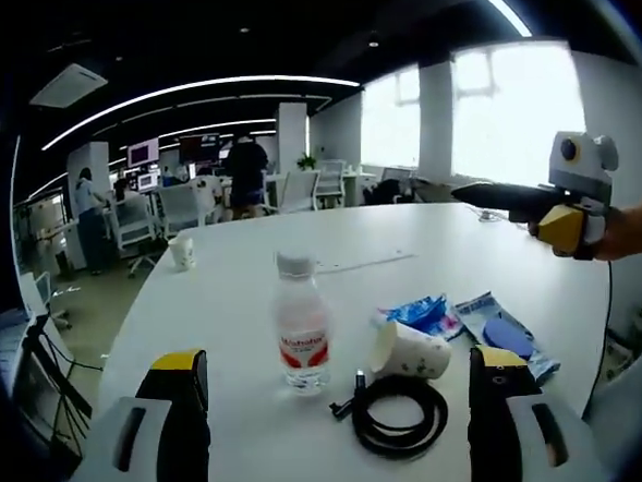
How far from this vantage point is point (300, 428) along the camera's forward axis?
0.619ft

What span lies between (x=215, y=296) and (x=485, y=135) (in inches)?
114.79

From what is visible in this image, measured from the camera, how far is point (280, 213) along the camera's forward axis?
2.16 meters

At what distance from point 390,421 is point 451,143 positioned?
3.12 meters

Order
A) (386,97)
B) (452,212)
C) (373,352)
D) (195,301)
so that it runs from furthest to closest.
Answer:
(386,97) → (452,212) → (195,301) → (373,352)

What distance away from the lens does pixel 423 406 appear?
19.7cm

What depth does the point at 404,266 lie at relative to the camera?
546 mm

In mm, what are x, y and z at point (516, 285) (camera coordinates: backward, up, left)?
(-419, -103, -490)

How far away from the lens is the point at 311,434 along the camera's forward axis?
181 mm

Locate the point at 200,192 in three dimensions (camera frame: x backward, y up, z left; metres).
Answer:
(-2.074, 0.502, 1.224)

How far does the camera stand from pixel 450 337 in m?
0.30

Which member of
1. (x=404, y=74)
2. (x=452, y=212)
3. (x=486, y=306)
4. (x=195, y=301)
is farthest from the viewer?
(x=404, y=74)

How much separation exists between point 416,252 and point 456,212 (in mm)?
730

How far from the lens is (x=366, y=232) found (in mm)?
794

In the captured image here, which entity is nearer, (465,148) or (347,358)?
(347,358)

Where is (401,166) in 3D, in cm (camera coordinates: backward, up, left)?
(-352.1, 125.0, -131.8)

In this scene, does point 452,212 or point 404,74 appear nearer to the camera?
point 452,212

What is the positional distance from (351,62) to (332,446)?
14.910 ft

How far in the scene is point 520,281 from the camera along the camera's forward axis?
16.84 inches

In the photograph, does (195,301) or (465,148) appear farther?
(465,148)

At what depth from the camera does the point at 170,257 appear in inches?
25.02

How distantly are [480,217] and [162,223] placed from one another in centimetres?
282.7

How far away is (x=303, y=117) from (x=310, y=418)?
6150 mm
